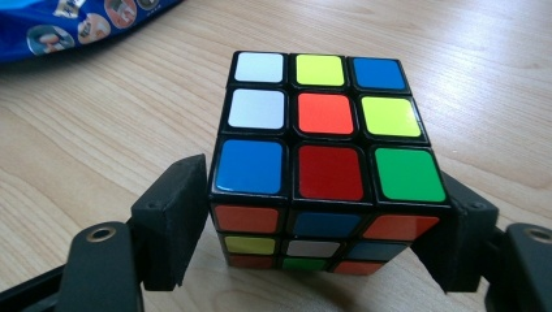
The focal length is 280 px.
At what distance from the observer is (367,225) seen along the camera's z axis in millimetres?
64

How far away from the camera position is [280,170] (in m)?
0.06

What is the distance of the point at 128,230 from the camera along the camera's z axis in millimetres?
61

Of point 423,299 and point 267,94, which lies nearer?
point 267,94

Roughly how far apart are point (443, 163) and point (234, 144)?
0.387 ft

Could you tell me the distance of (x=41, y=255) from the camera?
4.23 inches

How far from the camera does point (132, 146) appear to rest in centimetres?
13.9

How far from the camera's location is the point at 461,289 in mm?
66

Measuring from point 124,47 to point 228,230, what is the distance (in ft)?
0.56

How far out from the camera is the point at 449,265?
0.216ft

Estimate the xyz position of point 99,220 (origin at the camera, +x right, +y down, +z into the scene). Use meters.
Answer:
(-0.073, 0.027, 0.116)

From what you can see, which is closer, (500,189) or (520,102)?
(500,189)

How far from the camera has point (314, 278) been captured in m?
0.11

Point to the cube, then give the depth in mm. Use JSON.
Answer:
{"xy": [326, 156], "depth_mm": 65}

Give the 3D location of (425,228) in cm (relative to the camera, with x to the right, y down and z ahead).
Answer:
(3.5, 1.7, 6.6)

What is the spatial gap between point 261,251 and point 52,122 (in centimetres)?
13.7

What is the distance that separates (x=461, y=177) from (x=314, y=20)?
14.9 centimetres

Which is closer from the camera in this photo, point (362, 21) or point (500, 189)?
point (500, 189)
